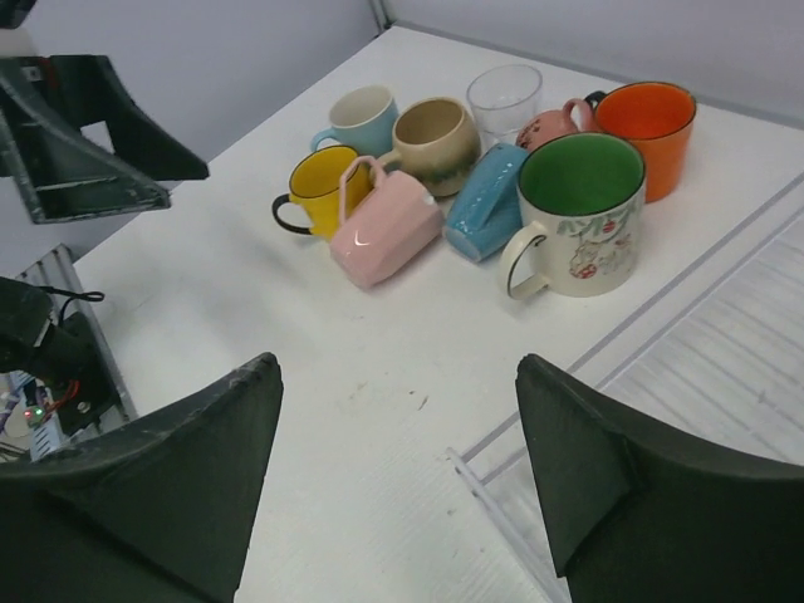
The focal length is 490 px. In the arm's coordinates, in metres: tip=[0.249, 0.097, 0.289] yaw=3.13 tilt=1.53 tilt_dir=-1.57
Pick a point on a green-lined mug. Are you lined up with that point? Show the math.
Green-lined mug: at (582, 182)
Where the gripper would land, going straight down: (513, 542)
Gap right in the image ≈ 0.110 m
Gap up in the image ≈ 0.284 m
Image right, in the arm's axes = (cos(yaw), sin(yaw)) = (cos(3.13), sin(3.13)) = (-1.000, 0.012)
Image up, in the arm's axes = (-sin(yaw), cos(yaw)) = (-0.012, -1.000)
Move = gap right × image right + gap up × image up = 0.110 × (-1.000, 0.012) + 0.284 × (-0.012, -1.000) = (-0.113, -0.283) m
Goal = tip + move = (0.249, 0.097) + (-0.113, -0.283) = (0.136, -0.186) m
Distance to move = √((-0.113)² + (-0.283)²) = 0.305 m
Lined up (within 0.02 m)? 0.305 ≥ 0.02, so no
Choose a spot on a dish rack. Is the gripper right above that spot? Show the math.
Dish rack: at (719, 376)
Where the gripper would land, going straight down: (513, 542)
Gap right in the image ≈ 0.176 m
Gap up in the image ≈ 0.108 m
Image right, in the arm's axes = (cos(yaw), sin(yaw)) = (cos(3.13), sin(3.13)) = (-1.000, 0.012)
Image up, in the arm's axes = (-sin(yaw), cos(yaw)) = (-0.012, -1.000)
Move = gap right × image right + gap up × image up = 0.176 × (-1.000, 0.012) + 0.108 × (-0.012, -1.000) = (-0.177, -0.106) m
Goal = tip + move = (0.249, 0.097) + (-0.177, -0.106) = (0.072, -0.009) m
Distance to move = √((-0.177)² + (-0.106)²) = 0.206 m
Lined up (within 0.02 m)? 0.206 ≥ 0.02, so no
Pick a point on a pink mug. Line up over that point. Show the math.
Pink mug: at (395, 222)
Where the gripper would land, going straight down: (513, 542)
Gap right in the image ≈ -0.072 m
Gap up in the image ≈ 0.288 m
Image right, in the arm's axes = (cos(yaw), sin(yaw)) = (cos(3.13), sin(3.13)) = (-1.000, 0.012)
Image up, in the arm's axes = (-sin(yaw), cos(yaw)) = (-0.012, -1.000)
Move = gap right × image right + gap up × image up = -0.072 × (-1.000, 0.012) + 0.288 × (-0.012, -1.000) = (0.069, -0.289) m
Goal = tip + move = (0.249, 0.097) + (0.069, -0.289) = (0.318, -0.192) m
Distance to move = √(0.069² + (-0.289)²) = 0.297 m
Already lined up (within 0.02 m)? 0.297 ≥ 0.02, so no
